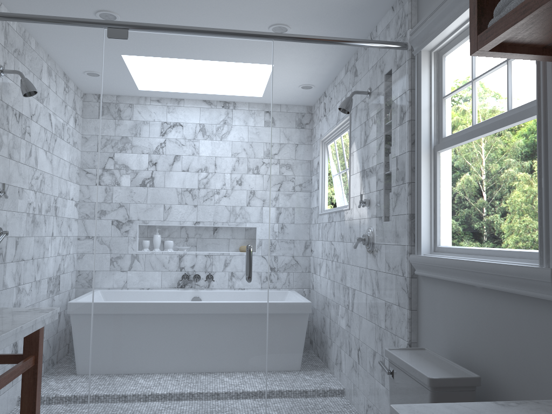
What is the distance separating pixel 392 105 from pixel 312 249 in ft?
7.25

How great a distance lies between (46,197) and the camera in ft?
18.9

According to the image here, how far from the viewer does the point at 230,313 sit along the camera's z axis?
5.37 meters

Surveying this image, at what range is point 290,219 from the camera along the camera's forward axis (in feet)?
22.5

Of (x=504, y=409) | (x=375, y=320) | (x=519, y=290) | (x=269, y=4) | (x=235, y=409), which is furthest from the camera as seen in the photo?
(x=375, y=320)

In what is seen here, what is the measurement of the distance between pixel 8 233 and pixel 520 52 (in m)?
4.98

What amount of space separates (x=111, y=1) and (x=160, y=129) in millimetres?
4380

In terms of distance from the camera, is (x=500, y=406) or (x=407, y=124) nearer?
(x=500, y=406)

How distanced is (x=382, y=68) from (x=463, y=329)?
5200 millimetres

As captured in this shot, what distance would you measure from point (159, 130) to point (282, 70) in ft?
6.59

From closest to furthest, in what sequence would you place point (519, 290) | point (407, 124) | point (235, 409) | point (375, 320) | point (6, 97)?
point (519, 290)
point (407, 124)
point (235, 409)
point (375, 320)
point (6, 97)

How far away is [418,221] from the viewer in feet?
7.75

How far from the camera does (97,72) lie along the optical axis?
6.81m

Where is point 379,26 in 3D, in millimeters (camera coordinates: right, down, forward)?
(642, -1116, 2959)

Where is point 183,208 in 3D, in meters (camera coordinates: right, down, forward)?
(-1.27, 0.03, 6.56)

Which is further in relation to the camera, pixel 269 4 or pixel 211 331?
pixel 211 331

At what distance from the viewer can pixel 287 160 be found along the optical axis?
7.25m

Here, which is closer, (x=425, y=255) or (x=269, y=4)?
(x=425, y=255)

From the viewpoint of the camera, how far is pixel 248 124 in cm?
736

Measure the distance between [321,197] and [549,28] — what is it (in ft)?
18.5

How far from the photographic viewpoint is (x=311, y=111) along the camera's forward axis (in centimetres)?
773

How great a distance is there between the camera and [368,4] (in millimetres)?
2746

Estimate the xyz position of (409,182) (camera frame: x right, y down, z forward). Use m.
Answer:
(0.69, -0.13, 2.45)
